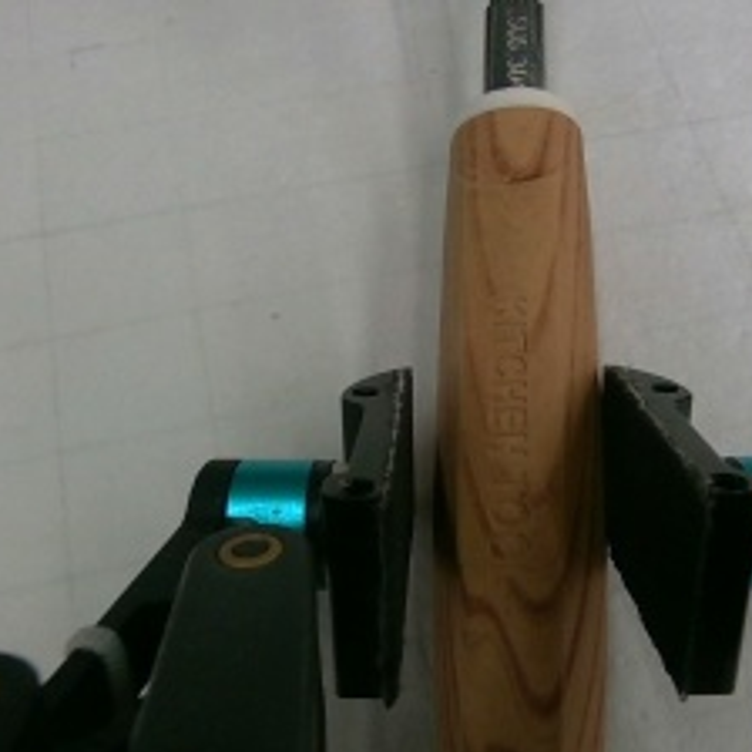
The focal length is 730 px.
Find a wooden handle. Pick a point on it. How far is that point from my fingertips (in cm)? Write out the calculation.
Where the fingertips would meet: at (489, 444), depth ≈ 11.2 cm
Wooden handle: at (518, 585), depth ≈ 8.0 cm
Ahead = object depth − fingertip depth = 8.0 − 11.2 = -3.2 cm
Right of the fingertips ≈ 0.1 cm
Down from the fingertips ≈ 1.3 cm
Distance = √(ahead² + right² + down²) = √((-3.2)² + 0.1² + 1.3²) = 3.5 cm
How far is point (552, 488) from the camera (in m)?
0.08
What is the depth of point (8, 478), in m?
0.11
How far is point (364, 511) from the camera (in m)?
0.07
